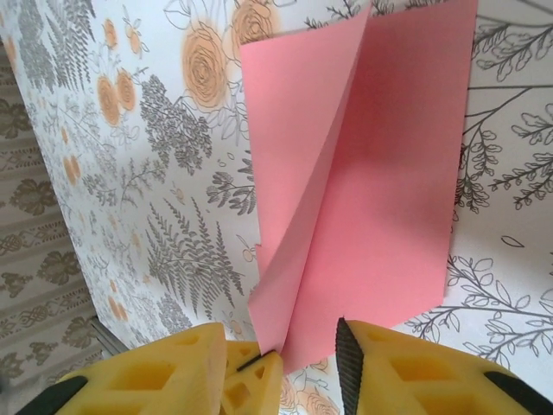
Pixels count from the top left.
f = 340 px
In the image from the wrist camera, what shift lines the gripper up on the paper at column 356, row 163 (inches)?
1.1 inches to the right, 1.3 inches up

Measured only along the gripper's pointing direction, how far away from the fingertips is the paper at column 356, row 163 (inches)?
2.0 inches

